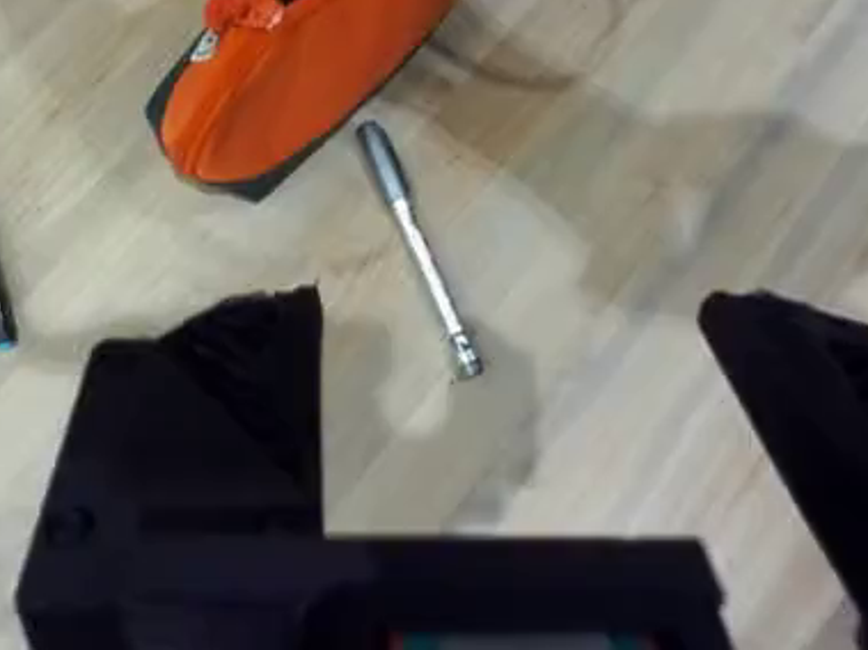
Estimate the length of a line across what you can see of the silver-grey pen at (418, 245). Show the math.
Real span ~ 14.1 cm
Opposite edges: (367, 125), (475, 377)
Span in the image = sqrt((475 - 367)**2 + (377 - 125)**2) = 274 px
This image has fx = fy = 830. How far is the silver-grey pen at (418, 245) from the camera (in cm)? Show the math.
Distance = focal length * real span / span in the image = 830 * 14.1 / 274 = 42.7 cm
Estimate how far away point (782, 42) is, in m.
0.49
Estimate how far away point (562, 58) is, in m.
0.47
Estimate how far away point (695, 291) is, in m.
0.45
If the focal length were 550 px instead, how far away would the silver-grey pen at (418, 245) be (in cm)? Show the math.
Distance = focal length * real span / span in the image = 550 * 14.1 / 274 = 28.3 cm
